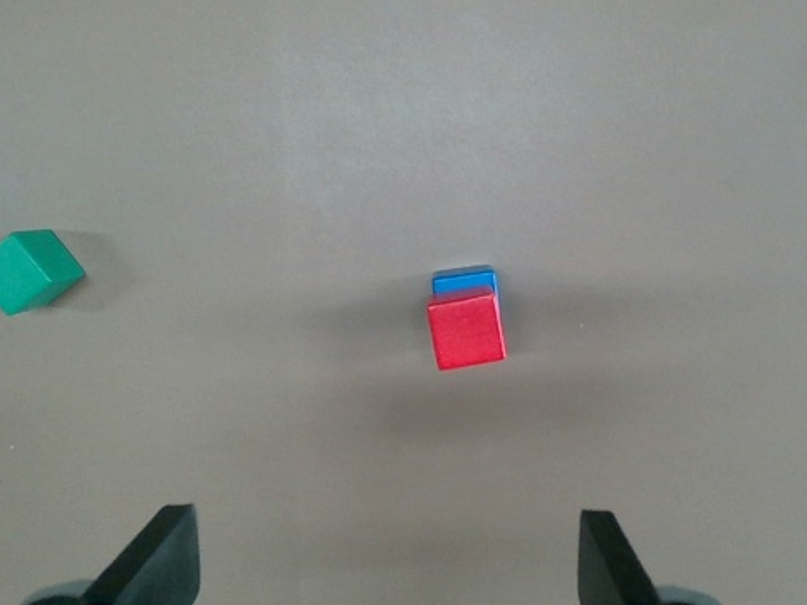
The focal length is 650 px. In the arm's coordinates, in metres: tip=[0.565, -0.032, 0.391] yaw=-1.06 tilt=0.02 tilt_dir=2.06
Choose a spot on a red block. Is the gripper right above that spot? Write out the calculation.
Red block: pixel (463, 317)
Going straight down, the gripper lands at: (427, 323)
Error right in the image ≈ 0.026 m
Error up in the image ≈ 0.004 m
Image right, in the arm's axes = (cos(yaw), sin(yaw)) = (cos(-1.06), sin(-1.06)) = (0.489, -0.872)
Image up, in the arm's axes = (-sin(yaw), cos(yaw)) = (0.872, 0.489)
Move = error right × image right + error up × image up = 0.026 × (0.489, -0.872) + 0.004 × (0.872, 0.489) = (0.016, -0.021) m
Target = tip + move = (0.565, -0.032) + (0.016, -0.021) = (0.581, -0.053) m
Length of the move = √(0.016² + (-0.021)²) = 0.026 m
Lined up (within 0.02 m)? 0.026 ≥ 0.02, so no
